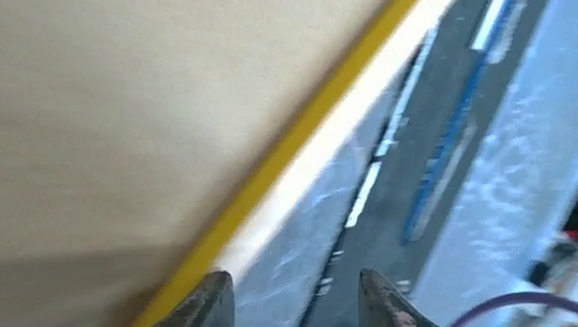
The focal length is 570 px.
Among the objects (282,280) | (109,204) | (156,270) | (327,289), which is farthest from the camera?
(327,289)

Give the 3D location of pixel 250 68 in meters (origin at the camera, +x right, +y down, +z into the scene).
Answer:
(-0.010, -0.025, 0.156)

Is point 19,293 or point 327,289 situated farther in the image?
point 327,289

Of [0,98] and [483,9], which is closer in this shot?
[0,98]

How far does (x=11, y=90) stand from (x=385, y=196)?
0.180m

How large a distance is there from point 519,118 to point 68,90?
1.020ft

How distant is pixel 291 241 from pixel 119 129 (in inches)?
3.83

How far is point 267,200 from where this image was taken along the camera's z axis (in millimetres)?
178

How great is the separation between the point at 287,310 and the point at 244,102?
108 mm

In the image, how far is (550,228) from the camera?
658mm

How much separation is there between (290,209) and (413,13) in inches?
3.18

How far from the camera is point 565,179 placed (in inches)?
23.07

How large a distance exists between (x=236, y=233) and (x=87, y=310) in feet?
0.156

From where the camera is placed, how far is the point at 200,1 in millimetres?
135

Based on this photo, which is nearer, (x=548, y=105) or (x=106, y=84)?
(x=106, y=84)

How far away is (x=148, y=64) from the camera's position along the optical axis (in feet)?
0.427

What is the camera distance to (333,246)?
0.797ft

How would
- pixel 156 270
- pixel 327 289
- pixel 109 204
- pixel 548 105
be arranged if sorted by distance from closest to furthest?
1. pixel 109 204
2. pixel 156 270
3. pixel 327 289
4. pixel 548 105

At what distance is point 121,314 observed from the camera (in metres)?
0.156

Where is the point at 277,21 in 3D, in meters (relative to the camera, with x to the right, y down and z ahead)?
(-0.003, -0.038, 0.157)

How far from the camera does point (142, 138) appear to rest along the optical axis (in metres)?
0.137

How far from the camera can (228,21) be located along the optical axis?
14.3 centimetres

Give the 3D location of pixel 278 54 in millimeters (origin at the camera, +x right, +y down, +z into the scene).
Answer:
(-3, -30, 163)
